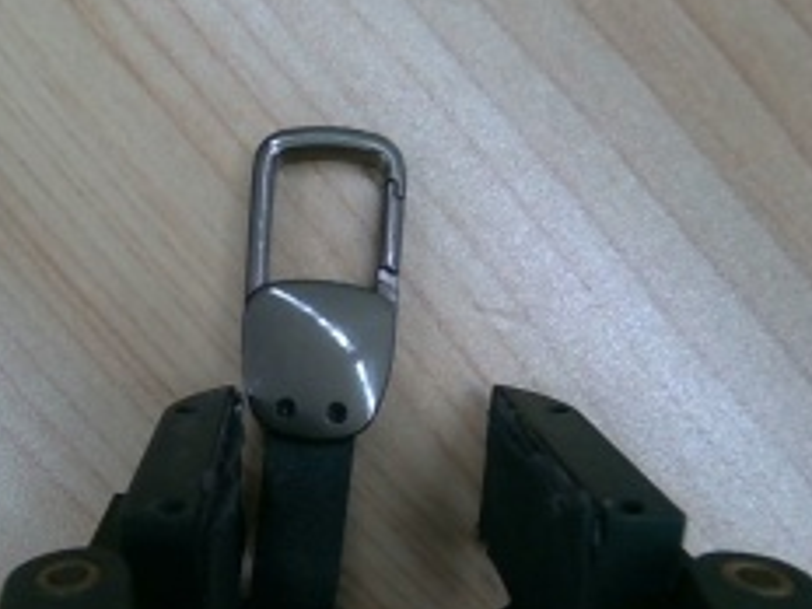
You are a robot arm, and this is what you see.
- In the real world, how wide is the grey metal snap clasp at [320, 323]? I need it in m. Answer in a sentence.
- Width-wise, the grey metal snap clasp at [320, 323] comes in at 0.021 m.
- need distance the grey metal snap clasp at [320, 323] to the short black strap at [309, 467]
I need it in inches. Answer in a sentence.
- A string stretched from the grey metal snap clasp at [320, 323] to the short black strap at [309, 467] would measure 0.8 in.
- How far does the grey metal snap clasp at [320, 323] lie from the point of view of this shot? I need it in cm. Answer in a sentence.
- The range from the camera to the grey metal snap clasp at [320, 323] is 10.1 cm.
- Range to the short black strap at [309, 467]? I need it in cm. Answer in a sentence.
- Seen from the camera, the short black strap at [309, 467] lies at a depth of 10.0 cm.
